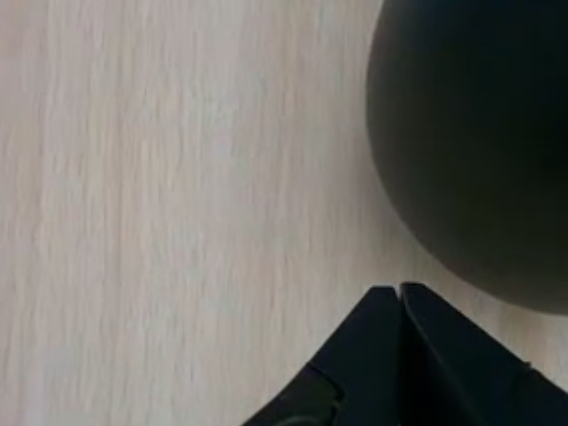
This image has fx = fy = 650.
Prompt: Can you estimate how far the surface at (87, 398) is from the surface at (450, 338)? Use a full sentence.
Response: In the real scene, the surface at (450, 338) and the surface at (87, 398) are separated by 0.24m, point to point.

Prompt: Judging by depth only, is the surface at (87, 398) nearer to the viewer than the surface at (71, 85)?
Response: yes

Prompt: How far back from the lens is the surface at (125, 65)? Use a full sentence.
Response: From the look of it, the surface at (125, 65) is 0.36m from the camera.

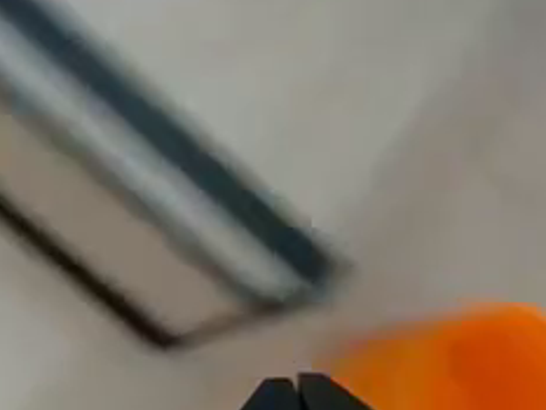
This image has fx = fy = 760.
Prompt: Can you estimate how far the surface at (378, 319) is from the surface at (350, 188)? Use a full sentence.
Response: In the real scene, the surface at (350, 188) and the surface at (378, 319) are separated by 0.07m, point to point.

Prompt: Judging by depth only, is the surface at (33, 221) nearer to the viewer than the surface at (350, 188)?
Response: yes

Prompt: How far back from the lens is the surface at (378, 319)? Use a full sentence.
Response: From the look of it, the surface at (378, 319) is 0.37m from the camera.

